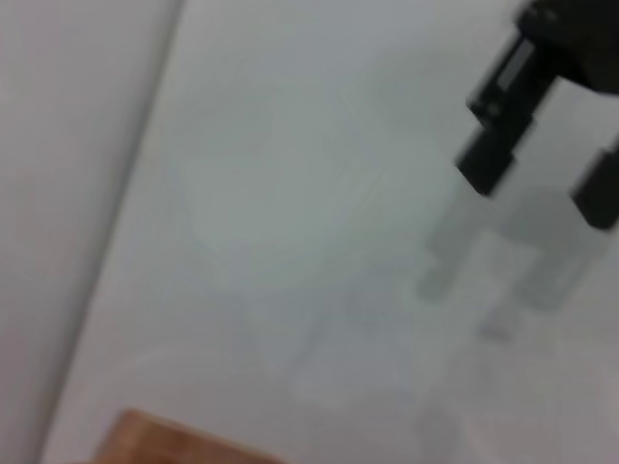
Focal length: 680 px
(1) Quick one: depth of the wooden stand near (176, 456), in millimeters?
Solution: Approximately 270 millimeters.
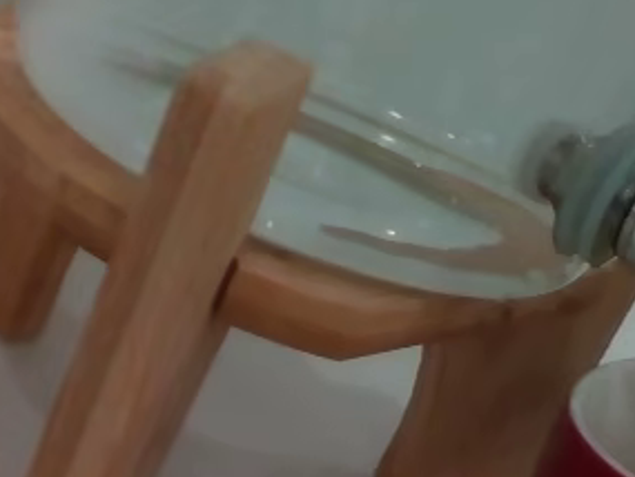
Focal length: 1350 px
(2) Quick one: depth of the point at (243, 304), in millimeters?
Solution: Approximately 244 millimeters.
